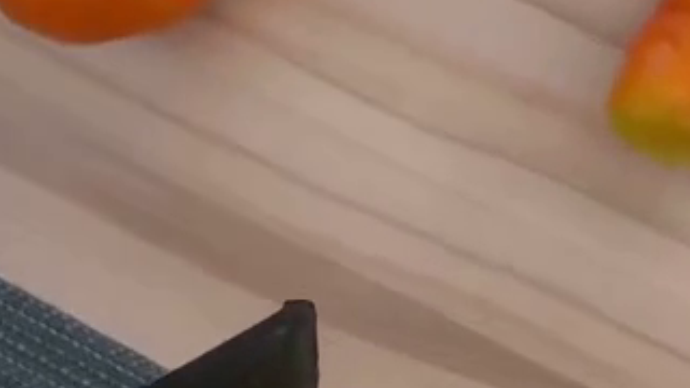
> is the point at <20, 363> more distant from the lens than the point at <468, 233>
yes
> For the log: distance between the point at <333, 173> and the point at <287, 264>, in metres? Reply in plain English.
Approximately 0.040 m.
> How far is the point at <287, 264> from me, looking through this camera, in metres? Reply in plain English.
Its depth is about 0.278 m.
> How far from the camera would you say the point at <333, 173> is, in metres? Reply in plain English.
The point at <333, 173> sits about 0.269 m away.
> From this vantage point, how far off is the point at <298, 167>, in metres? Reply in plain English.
Its depth is about 0.273 m.
